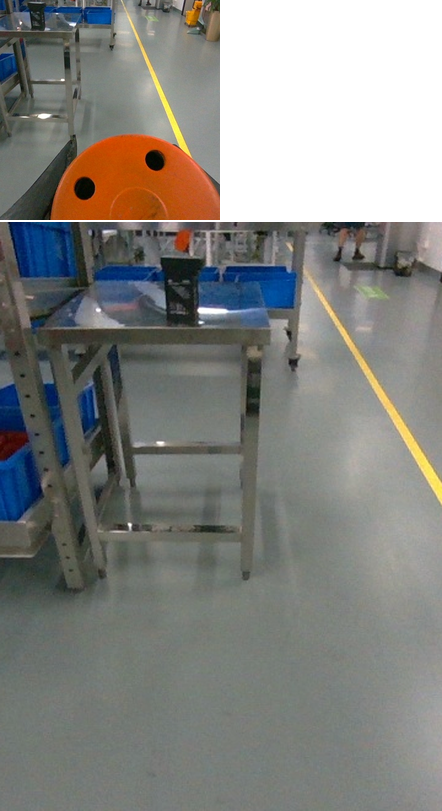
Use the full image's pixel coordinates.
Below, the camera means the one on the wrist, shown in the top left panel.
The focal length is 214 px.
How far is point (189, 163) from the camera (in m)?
0.073
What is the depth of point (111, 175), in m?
0.070
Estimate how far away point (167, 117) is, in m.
1.866
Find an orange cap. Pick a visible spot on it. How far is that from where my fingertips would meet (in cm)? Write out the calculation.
Where the fingertips would meet: at (114, 147), depth ≈ 10.1 cm
Orange cap: at (140, 184), depth ≈ 7.0 cm
Ahead = object depth − fingertip depth = 7.0 − 10.1 = -3.1 cm
Right of the fingertips ≈ 0.6 cm
Down from the fingertips ≈ 0.5 cm
Straight-line distance = √(ahead² + right² + down²) = √((-3.1)² + 0.6² + 0.5²) = 3.2 cm
